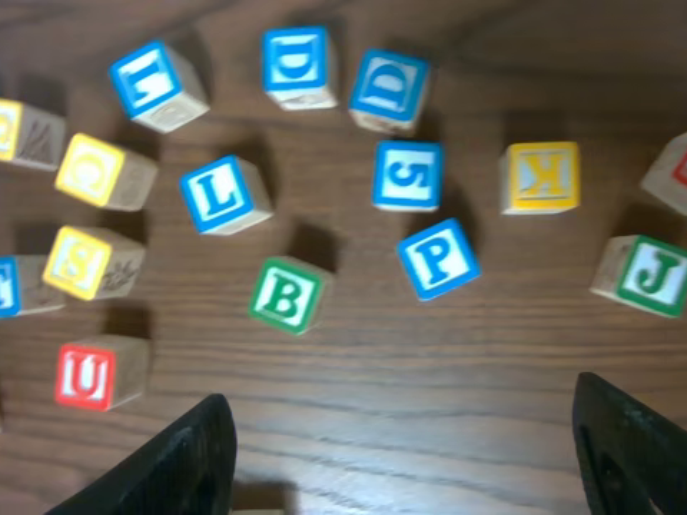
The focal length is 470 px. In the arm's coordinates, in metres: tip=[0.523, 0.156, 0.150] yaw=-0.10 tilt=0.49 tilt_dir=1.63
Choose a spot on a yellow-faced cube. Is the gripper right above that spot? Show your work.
Yellow-faced cube: at (541, 185)
Going straight down, the gripper lands at: (415, 337)
Error right in the picture ~ 0.059 m
Error up in the picture ~ 0.074 m
Picture right, in the arm's axes = (cos(yaw), sin(yaw)) = (cos(-0.10), sin(-0.10)) = (0.995, -0.100)
Picture up, in the arm's axes = (-sin(yaw), cos(yaw)) = (0.100, 0.995)
Move = error right * picture right + error up * picture up = 0.059 * (0.995, -0.100) + 0.074 * (0.100, 0.995) = (0.066, 0.068) m
Target = tip + move = (0.523, 0.156) + (0.066, 0.068) = (0.589, 0.224) m
Distance to move = sqrt(0.066**2 + 0.068**2) = 0.095 m
Lined up (within 0.02 m)? 0.095 >= 0.02, so no
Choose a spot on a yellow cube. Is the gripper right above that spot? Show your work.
Yellow cube: at (105, 176)
Going straight down, the gripper lands at: (415, 337)
Error right in the picture ~ -0.155 m
Error up in the picture ~ 0.082 m
Picture right, in the arm's axes = (cos(yaw), sin(yaw)) = (cos(-0.10), sin(-0.10)) = (0.995, -0.100)
Picture up, in the arm's axes = (-sin(yaw), cos(yaw)) = (0.100, 0.995)
Move = error right * picture right + error up * picture up = -0.155 * (0.995, -0.100) + 0.082 * (0.100, 0.995) = (-0.146, 0.097) m
Target = tip + move = (0.523, 0.156) + (-0.146, 0.097) = (0.377, 0.253) m
Distance to move = sqrt((-0.146)**2 + 0.097**2) = 0.175 m
Lined up (within 0.02 m)? 0.175 >= 0.02, so no
